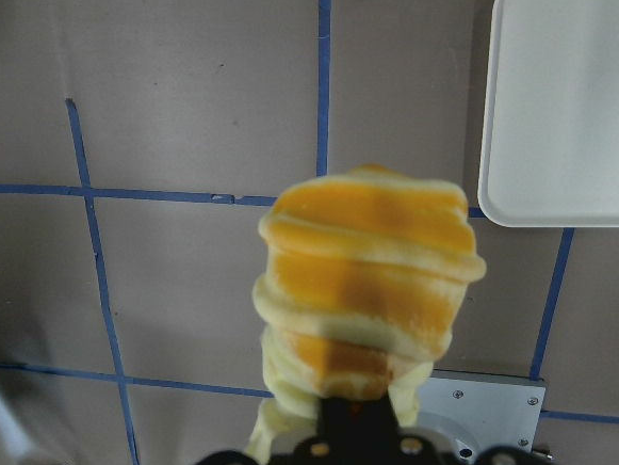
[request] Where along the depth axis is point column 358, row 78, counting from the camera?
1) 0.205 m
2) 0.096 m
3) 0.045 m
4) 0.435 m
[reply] 4
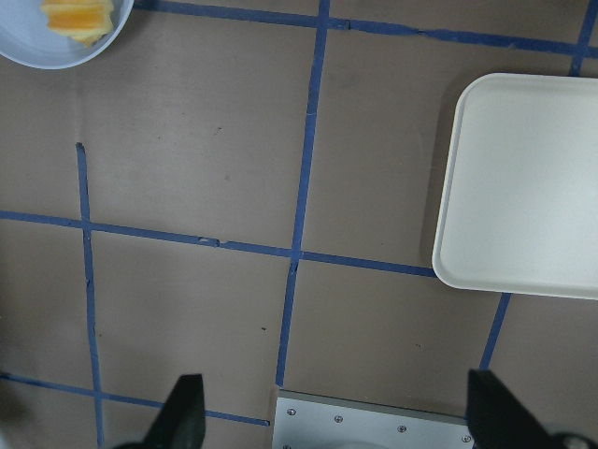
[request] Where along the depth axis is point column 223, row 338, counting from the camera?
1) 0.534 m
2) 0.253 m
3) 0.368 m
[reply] 1
